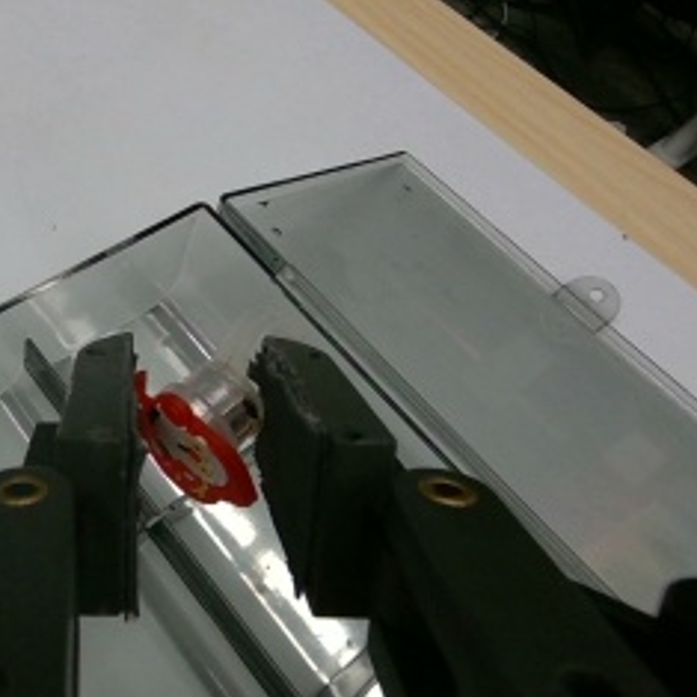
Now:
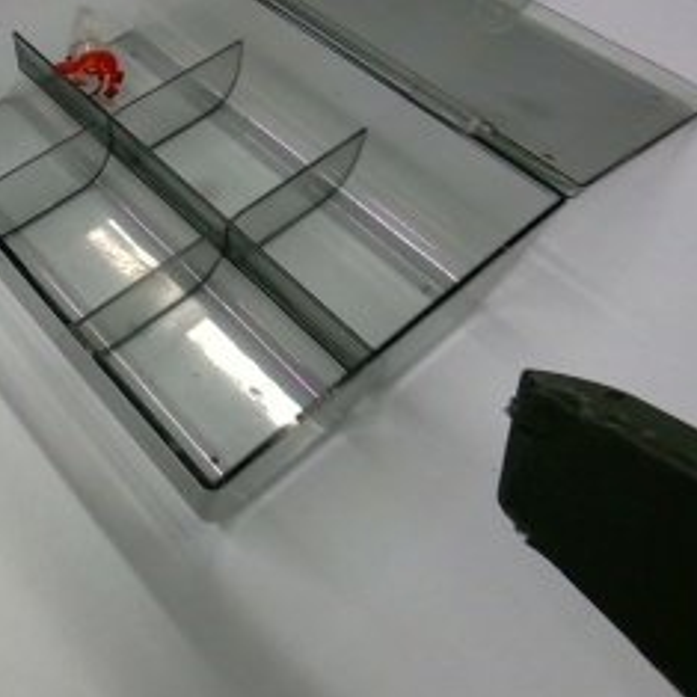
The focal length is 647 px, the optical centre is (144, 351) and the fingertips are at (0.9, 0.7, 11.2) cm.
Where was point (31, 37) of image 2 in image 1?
[44, 343]
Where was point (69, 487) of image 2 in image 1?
out of view
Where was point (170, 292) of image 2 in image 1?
out of view
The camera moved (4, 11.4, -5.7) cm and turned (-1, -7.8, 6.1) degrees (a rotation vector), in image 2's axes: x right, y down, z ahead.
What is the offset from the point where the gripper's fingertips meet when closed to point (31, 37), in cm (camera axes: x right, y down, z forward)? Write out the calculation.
Same point in image 1: (44, 343)
Lens distortion: small
Without the rotation = (44, 343) rotated by (1, 7.8, -6.1) degrees = (132, 338)
Parallax in y = 338 - 37 = 301 px
Pixels from centre = 338 - 351 = -13 px
Depth = (focal length * move down - pixels from centre * move ahead) / parallax = (647 * 11.4 - (-13) * (-5.7)) / 301 = (7375.8 - 74.1) / 301 = 7301.7 / 301 = 24.3 cm
Right of the camera = (x - centre x) * depth / focal length = (31 - 144) * 24.3 / 647 = -4.2 cm
Down from the camera = (y - centre y) * depth / focal length = (37 - 351) * 24.3 / 647 = -11.8 cm
From the fingertips = (right, down, depth) - fingertips = (-4.2, -11.8, 24.3) - (0.9, 0.7, 11.2) = (-5.1, -12.5, 13.1) cm
If I closed now, would that point be between the fingertips? no
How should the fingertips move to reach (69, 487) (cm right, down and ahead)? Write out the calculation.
Same point in image 1: out of view, so can't triangulate
Estimated depth: about 18.0 cm
Right of the camera = (x - centre x) * depth / focal length = (69 - 144) * 18.0 / 647 = -2.1 cm
Down from the camera = (y - centre y) * depth / focal length = (487 - 351) * 18.0 / 647 = 3.8 cm
From the fingertips = (right, down, depth) - fingertips = (-2.1, 3.8, 18.0) - (0.9, 0.7, 11.2) = (-3.0, 3.1, 6.8) cm
If I closed now, would that point be between the fingertips? no
